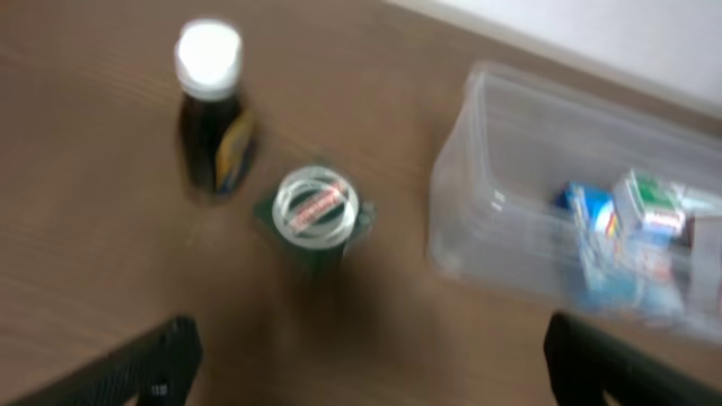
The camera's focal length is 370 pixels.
I'm trying to figure out if the surface at (152, 63) or the surface at (217, 165) is closer to the camera. Which? Answer: the surface at (217, 165)
Using depth, how far is the surface at (38, 42) from the surface at (403, 161)? Answer: roughly 324 mm
Which is closer: the surface at (470, 49), the surface at (38, 42)? Answer: the surface at (38, 42)
Find the depth of the surface at (403, 161). Answer: roughly 334 mm
Can you tell how far the surface at (690, 287) is from the camera? Answer: roughly 254 mm
The surface at (217, 165) and the surface at (480, 19): distance? Answer: roughly 468 mm
The surface at (480, 19) — depth? Answer: roughly 533 mm
